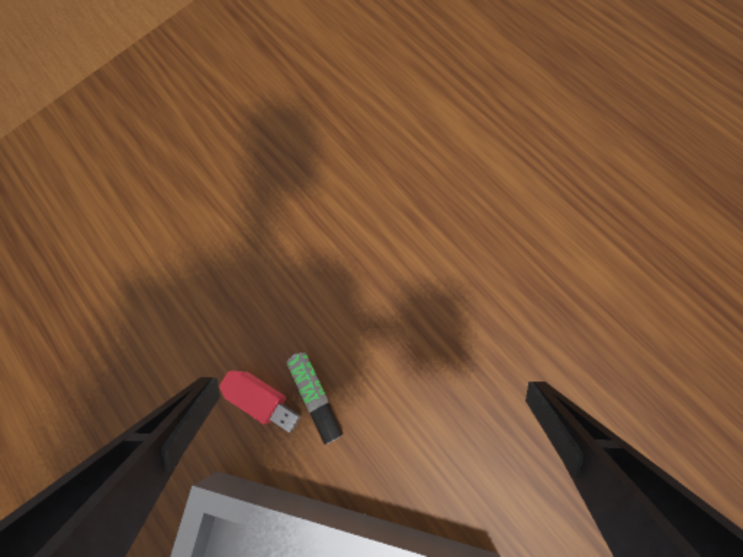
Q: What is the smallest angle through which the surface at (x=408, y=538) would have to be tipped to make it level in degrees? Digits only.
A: 90
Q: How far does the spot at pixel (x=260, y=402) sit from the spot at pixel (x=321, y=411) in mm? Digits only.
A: 29
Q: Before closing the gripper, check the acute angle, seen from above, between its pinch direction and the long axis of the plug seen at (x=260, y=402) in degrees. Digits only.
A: 29
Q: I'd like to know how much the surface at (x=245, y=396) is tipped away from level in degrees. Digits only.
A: 0
